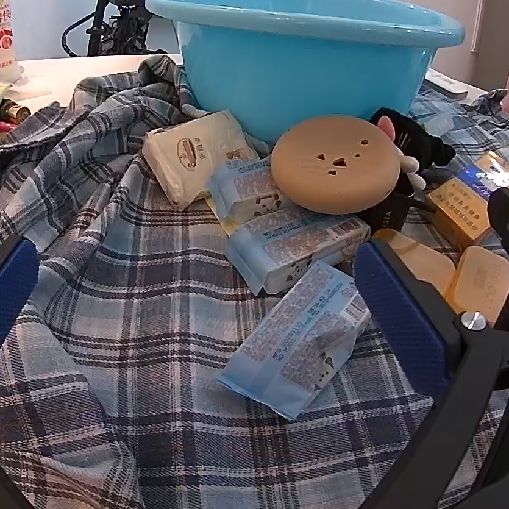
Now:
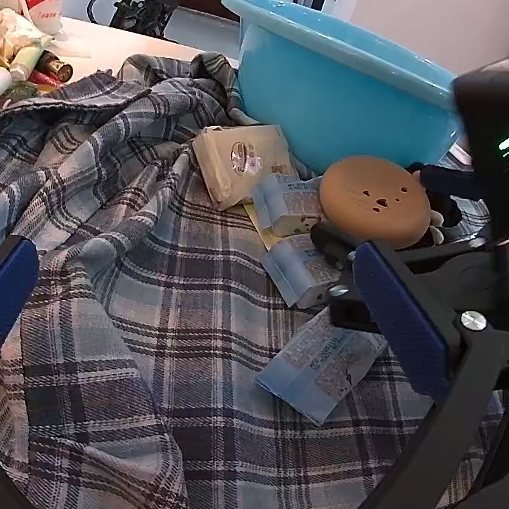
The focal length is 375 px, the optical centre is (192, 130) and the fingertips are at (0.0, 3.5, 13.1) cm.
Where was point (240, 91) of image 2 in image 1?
[189, 86]
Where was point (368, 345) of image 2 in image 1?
[341, 323]
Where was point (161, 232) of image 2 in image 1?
[119, 246]
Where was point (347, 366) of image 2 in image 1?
[319, 350]
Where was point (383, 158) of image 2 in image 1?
[339, 114]
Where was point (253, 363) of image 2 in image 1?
[218, 361]
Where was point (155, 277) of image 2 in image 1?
[115, 291]
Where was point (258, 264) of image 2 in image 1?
[221, 257]
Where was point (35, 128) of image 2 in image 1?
out of view
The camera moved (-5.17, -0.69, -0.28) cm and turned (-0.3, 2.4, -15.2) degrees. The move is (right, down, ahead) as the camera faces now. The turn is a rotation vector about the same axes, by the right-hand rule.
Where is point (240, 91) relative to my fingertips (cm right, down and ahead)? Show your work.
Same point in image 1: (189, 86)
Lens distortion: small
Without the rotation = (189, 86) rotated by (0.3, -2.4, 15.2) degrees = (185, 83)
Shift in x = 185 − 240 = -55 px
Pixels from centre = 185 − 192 = -7 px
Depth = (focal length × move right − pixels from centre × move ahead) ÷ shift = (375 × (-5.17) − (-7) × (-0.28)) ÷ (-55) = (-1938.75 − 1.96) ÷ (-55) = -1940.71 ÷ (-55) = 35.3 cm
Right of the camera = (x − centre x) × depth ÷ focal length = (240 − 192) × 35.3 ÷ 375 = 4.5 cm
Down from the camera = (y − centre y) × depth ÷ focal length = (91 − 130) × 35.3 ÷ 375 = -3.7 cm
From the fingertips = (right, down, depth) − fingertips = (4.5, -3.7, 35.3) − (0.0, 3.5, 13.1) = (4.5, -7.2, 22.2) cm
If I closed now, would that point be between the fingertips? no
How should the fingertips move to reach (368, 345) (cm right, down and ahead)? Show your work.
Same point in image 1: (341, 323)
Lens distortion: too large to triangulate
Estimated depth ≈ 15.4 cm
Right of the camera ≈ 9.0 cm
Down from the camera ≈ 11.0 cm
From the fingertips = (right, down, depth) − fingertips = (9.0, 11.0, 15.4) − (0.0, 3.5, 13.1) = (9.0, 7.5, 2.3) cm
If I closed now, would that point be between the fingertips? no
